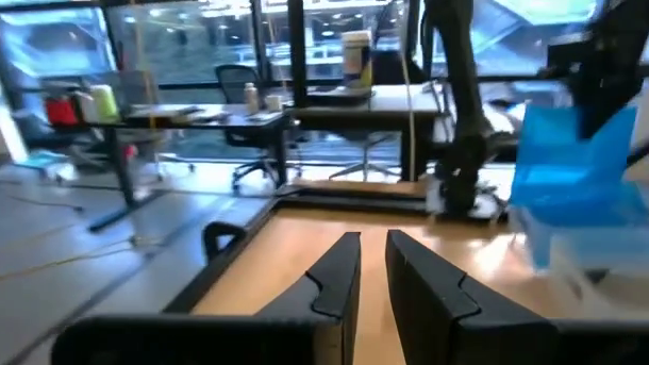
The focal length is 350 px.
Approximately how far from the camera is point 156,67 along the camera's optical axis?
3.400m

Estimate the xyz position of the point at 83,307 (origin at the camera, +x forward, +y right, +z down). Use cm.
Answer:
(171.8, -120.3, 62.2)

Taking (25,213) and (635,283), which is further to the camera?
(25,213)

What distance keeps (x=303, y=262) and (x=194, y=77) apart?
129.63 inches

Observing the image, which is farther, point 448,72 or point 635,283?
point 448,72

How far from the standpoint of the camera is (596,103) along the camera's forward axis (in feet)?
1.487

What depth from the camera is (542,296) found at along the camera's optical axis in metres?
0.435

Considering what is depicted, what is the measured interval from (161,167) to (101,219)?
42.41 inches

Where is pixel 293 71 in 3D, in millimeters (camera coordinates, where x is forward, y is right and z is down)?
(1020, -92, -325)

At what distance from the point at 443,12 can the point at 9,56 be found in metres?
4.860

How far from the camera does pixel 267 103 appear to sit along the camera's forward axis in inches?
91.53

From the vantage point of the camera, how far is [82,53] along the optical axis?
3.622 meters

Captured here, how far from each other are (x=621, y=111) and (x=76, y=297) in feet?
7.449

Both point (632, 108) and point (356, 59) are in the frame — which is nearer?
point (632, 108)

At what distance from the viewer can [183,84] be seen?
340.3 centimetres

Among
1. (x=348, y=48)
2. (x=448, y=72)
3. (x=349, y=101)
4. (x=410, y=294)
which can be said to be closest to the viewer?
(x=410, y=294)

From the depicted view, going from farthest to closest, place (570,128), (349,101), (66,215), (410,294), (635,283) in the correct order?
(66,215) → (349,101) → (570,128) → (635,283) → (410,294)

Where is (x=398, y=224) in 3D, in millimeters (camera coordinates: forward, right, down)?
(635, 137, 77)

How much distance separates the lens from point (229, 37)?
10.564 ft

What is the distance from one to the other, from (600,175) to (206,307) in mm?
596

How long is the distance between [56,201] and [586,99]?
3.671 metres

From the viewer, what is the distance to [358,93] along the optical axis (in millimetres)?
1087

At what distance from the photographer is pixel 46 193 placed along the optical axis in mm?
3169
